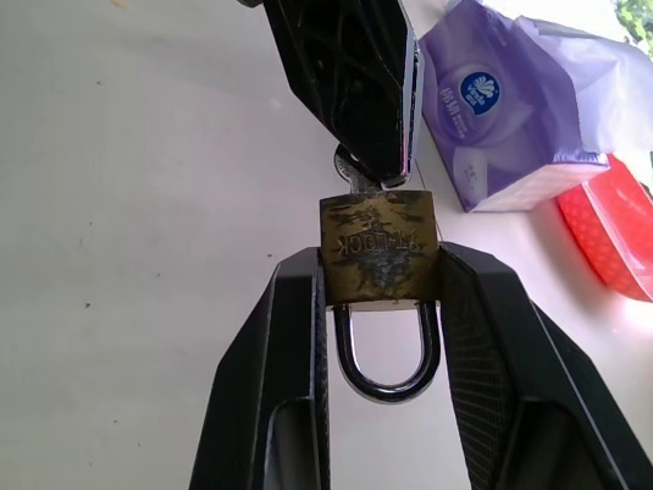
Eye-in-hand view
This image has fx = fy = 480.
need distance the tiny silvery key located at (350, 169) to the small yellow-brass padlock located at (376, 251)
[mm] 29 mm.
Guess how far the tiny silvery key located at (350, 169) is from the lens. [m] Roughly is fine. 0.12 m.
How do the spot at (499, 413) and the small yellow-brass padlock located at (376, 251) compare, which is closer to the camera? The spot at (499, 413).
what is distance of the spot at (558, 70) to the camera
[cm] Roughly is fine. 25 cm.
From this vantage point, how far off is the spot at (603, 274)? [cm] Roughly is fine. 35 cm.
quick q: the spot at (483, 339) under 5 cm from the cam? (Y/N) N.
